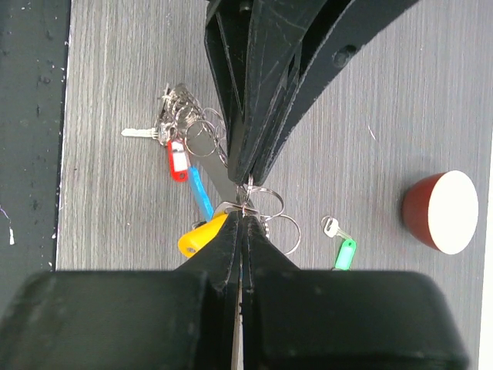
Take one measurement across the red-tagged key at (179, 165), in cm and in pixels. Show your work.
Physical span ≈ 4.2 cm
Opposite edges: (176, 139), (181, 181)
Span in the image = √((181 - 176)² + (181 - 139)²) = 42 px
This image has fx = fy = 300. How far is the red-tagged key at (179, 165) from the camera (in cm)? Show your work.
Depth = focal length × physical span / span in the image = 300 × 4.2 / 42 = 30.0 cm
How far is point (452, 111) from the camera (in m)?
0.51
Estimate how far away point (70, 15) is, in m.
0.26
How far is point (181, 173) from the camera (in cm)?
30.1
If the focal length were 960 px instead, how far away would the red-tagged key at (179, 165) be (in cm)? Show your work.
Depth = focal length × physical span / span in the image = 960 × 4.2 / 42 = 96.0 cm
